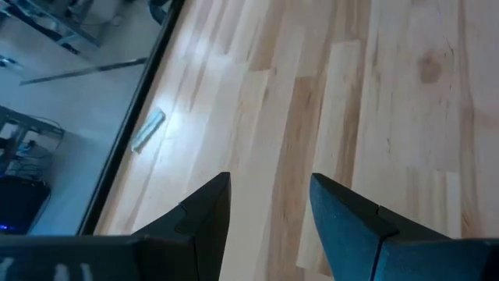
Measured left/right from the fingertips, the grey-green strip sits 20 cm to the left.
